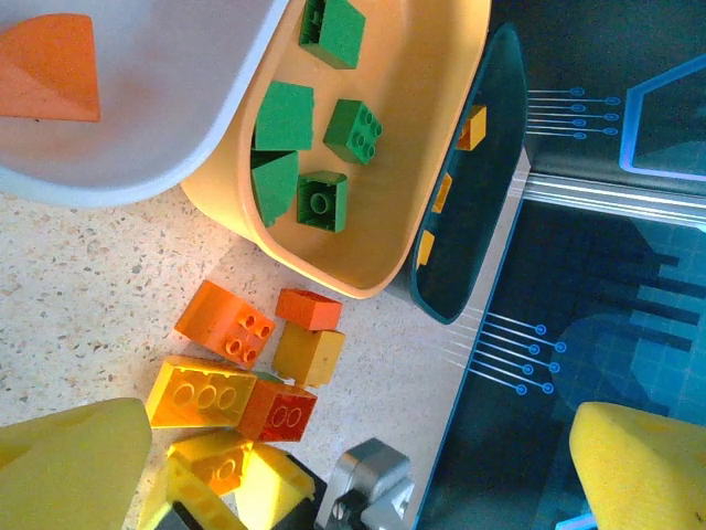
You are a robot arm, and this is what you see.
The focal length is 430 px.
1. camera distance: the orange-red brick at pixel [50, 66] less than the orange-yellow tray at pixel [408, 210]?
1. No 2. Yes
2
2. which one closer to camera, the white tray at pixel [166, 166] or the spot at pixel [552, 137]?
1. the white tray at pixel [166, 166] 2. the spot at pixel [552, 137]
1
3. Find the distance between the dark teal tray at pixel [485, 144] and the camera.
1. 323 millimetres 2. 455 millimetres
2
